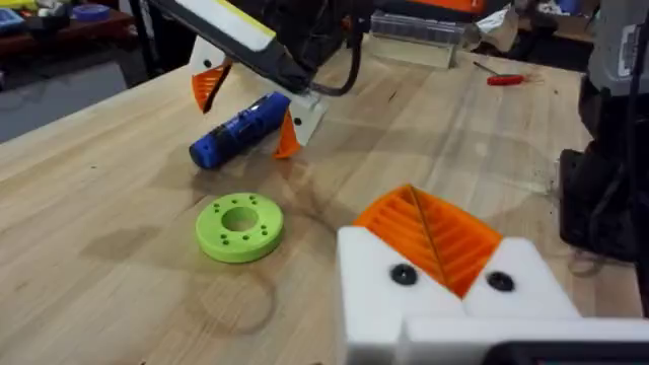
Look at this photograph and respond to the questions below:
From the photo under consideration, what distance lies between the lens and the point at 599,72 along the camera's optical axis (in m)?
0.364

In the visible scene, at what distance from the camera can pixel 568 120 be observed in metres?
0.628

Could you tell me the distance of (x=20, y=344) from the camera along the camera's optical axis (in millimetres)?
290

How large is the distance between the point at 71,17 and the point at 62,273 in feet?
4.505

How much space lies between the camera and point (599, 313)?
0.330 metres

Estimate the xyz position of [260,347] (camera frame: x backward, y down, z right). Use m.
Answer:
(-0.295, 0.129, -0.049)

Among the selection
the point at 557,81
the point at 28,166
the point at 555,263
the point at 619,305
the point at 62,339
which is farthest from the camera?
the point at 557,81

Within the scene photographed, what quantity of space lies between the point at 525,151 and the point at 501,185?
106 millimetres

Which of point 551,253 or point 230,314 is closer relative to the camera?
point 230,314

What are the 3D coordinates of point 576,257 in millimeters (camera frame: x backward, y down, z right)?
(-385, 74, 266)

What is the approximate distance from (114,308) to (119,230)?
0.100 meters

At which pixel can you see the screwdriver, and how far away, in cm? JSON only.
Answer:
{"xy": [238, 129], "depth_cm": 49.2}

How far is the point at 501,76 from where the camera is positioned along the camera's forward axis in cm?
74.1

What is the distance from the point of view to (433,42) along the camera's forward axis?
0.774 meters

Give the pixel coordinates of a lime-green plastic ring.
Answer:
(240, 227)

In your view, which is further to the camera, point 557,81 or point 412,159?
point 557,81

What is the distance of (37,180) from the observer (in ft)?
1.477

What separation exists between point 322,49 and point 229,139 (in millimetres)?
391

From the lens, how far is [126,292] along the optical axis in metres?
0.331

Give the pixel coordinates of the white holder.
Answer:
[445,294]
